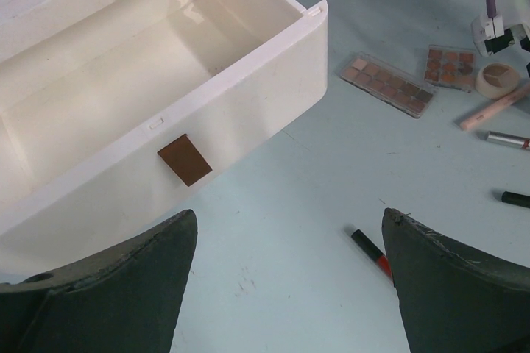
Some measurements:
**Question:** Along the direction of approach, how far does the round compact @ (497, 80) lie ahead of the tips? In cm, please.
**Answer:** 28 cm

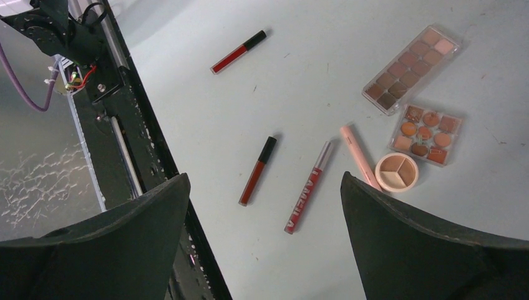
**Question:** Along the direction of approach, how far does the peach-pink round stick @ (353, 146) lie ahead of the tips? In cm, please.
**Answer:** 14 cm

